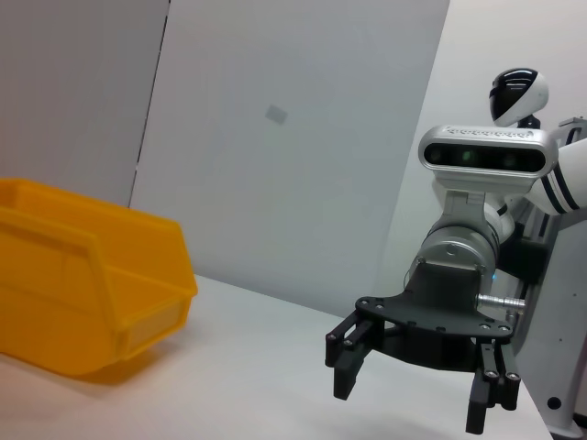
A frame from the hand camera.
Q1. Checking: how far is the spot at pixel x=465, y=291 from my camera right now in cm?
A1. approximately 38 cm

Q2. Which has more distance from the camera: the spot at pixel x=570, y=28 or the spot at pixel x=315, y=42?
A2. the spot at pixel x=570, y=28

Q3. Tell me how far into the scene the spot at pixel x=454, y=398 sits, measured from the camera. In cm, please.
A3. approximately 60 cm

